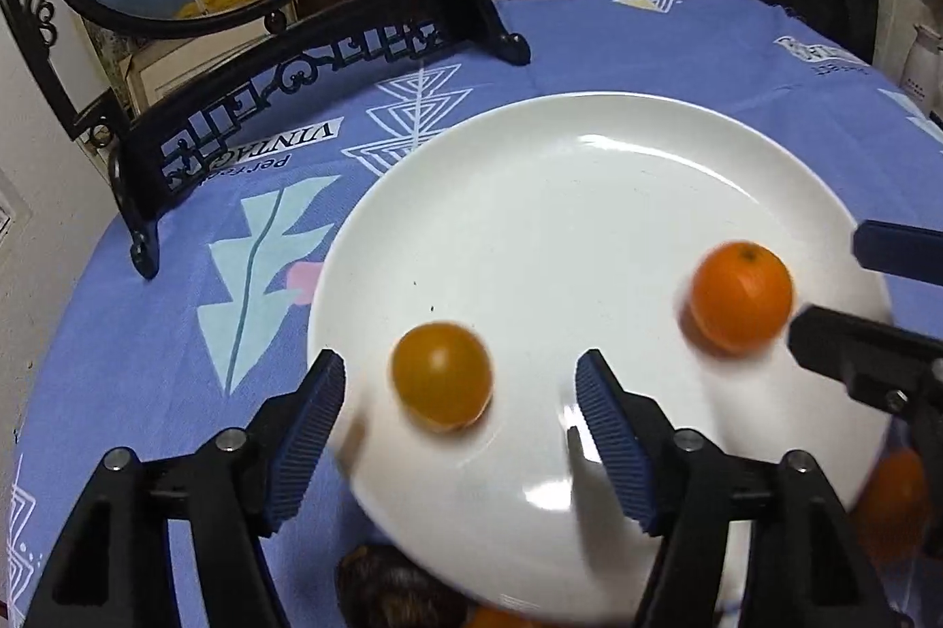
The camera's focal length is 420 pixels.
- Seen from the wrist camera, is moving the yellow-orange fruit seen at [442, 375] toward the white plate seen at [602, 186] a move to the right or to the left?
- right
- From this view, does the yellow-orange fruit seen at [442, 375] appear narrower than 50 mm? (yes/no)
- yes
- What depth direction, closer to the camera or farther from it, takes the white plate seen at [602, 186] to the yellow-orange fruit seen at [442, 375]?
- closer
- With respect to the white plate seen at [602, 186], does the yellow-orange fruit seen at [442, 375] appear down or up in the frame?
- down
